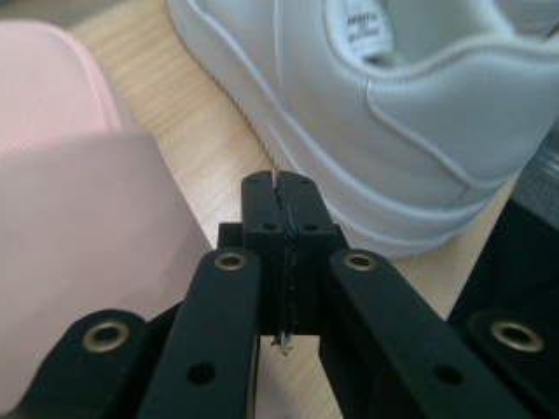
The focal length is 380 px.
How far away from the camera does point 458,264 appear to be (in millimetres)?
182

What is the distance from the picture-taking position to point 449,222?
14.6 centimetres

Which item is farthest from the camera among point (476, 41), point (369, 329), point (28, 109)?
point (28, 109)

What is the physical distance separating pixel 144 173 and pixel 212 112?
0.174 ft

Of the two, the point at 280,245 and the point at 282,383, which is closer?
the point at 280,245

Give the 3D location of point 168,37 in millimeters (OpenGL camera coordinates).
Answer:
(-68, 106, -228)

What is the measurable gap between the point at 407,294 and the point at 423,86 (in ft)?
0.23

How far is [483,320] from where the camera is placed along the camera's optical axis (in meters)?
0.06

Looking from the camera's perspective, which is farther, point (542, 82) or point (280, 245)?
point (542, 82)

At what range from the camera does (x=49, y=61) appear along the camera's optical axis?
0.537ft

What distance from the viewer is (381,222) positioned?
0.485 ft

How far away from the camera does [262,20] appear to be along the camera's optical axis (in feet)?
0.51

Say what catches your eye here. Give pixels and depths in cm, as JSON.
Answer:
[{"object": "white sneaker", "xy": [420, 105], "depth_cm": 11.4}]

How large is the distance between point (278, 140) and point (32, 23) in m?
0.13

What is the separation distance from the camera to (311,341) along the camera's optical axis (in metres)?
0.15

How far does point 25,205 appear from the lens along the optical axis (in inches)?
6.13

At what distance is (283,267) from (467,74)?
0.238 feet

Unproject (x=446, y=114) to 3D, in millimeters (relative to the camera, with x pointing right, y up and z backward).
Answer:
(48, 27, -113)
